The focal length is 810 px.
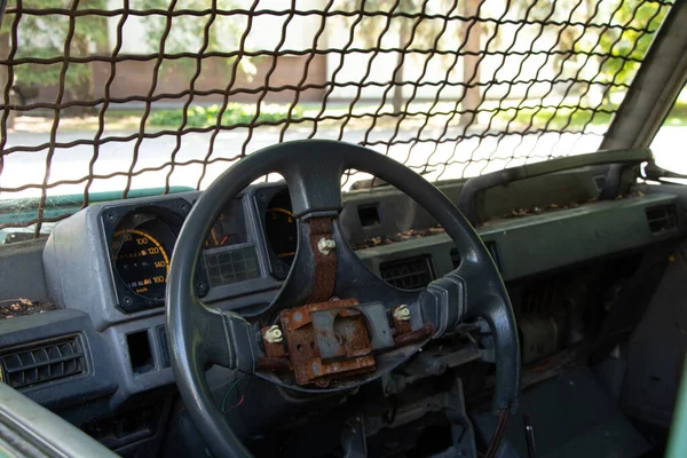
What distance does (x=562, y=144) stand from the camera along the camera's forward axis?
3.87 meters

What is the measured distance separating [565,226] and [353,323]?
59.2 inches

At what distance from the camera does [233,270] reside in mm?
2148

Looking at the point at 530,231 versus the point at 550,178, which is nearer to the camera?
the point at 530,231

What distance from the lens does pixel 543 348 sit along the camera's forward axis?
3387 millimetres

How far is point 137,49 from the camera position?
256cm

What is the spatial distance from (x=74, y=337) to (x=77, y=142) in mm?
673

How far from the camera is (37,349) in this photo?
1.87 metres

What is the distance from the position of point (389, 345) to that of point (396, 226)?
117cm

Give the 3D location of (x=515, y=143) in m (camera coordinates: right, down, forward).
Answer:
(0.77, -0.38, 3.65)

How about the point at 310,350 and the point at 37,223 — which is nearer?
the point at 310,350

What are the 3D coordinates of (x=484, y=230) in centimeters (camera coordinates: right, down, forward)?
(49, 1, 279)

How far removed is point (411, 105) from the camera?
10.4 feet

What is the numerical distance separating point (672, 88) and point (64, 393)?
2.91 meters

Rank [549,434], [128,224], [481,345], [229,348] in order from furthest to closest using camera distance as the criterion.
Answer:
[549,434]
[481,345]
[128,224]
[229,348]

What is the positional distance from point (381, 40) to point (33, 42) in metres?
1.14

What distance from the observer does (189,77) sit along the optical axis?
250cm

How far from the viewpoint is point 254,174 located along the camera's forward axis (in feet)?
5.54

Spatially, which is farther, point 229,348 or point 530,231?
point 530,231

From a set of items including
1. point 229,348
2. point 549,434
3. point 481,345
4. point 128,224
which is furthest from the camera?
point 549,434

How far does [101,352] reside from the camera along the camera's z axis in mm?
1934

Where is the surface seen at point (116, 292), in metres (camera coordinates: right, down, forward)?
(-0.54, 0.15, 1.93)

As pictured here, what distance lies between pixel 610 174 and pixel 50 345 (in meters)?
2.49
